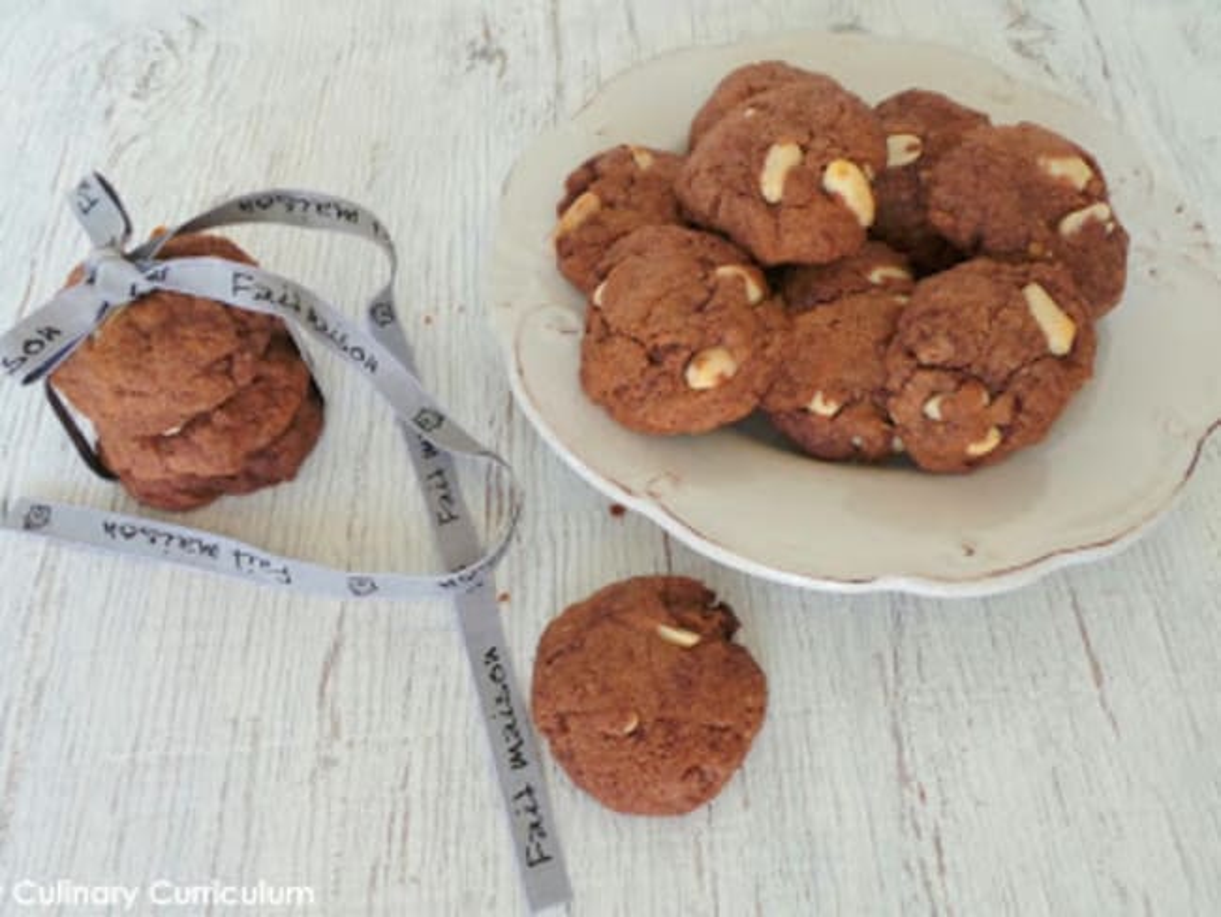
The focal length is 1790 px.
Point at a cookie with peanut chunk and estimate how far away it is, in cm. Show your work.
Pixel: (649, 696)
Edges: (613, 585), (684, 812)
Size in the image = √((684 − 613)² + (812 − 585)²) = 238 px
Actual size ≈ 6.6 cm
Distance = focal length × actual size / size in the image = 1790 × 6.6 / 238 = 49.6 cm
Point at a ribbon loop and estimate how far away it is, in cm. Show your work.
Pixel: (100, 213)
Edges: (81, 179), (121, 248)
Size in the image = √((121 − 81)² + (248 − 179)²) = 80 px
Actual size ≈ 2.4 cm
Distance = focal length × actual size / size in the image = 1790 × 2.4 / 80 = 53.7 cm
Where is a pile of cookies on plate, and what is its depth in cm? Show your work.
Pixel: (842, 271)
Edges: (560, 260), (1124, 282)
Size in the image = √((1124 − 560)² + (282 − 260)²) = 564 px
Actual size ≈ 16.1 cm
Distance = focal length × actual size / size in the image = 1790 × 16.1 / 564 = 51.1 cm
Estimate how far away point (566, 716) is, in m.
0.50
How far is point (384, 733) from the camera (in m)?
0.52
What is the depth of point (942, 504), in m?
0.50
